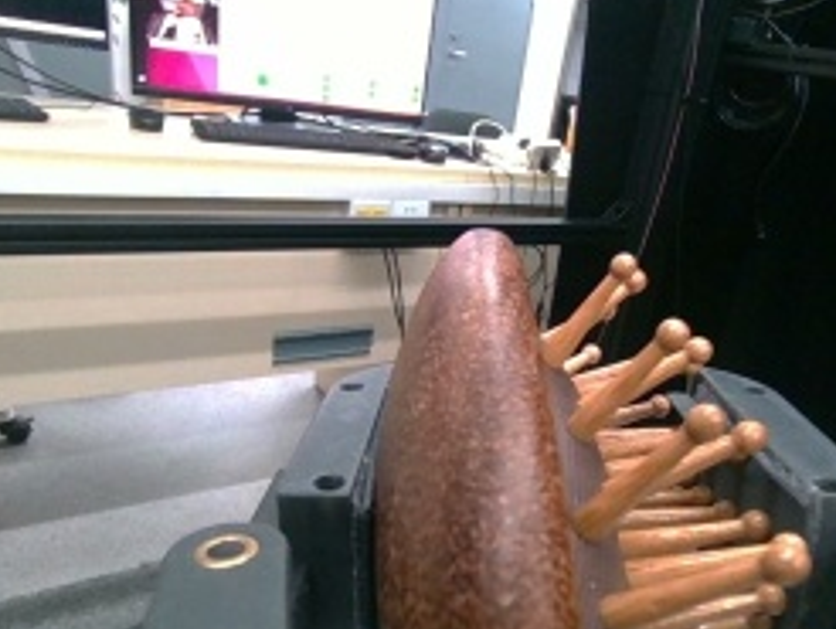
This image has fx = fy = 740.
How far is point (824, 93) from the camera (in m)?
1.224
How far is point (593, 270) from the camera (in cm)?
137.3
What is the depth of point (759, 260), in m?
1.389
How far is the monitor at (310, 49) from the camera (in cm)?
152.5
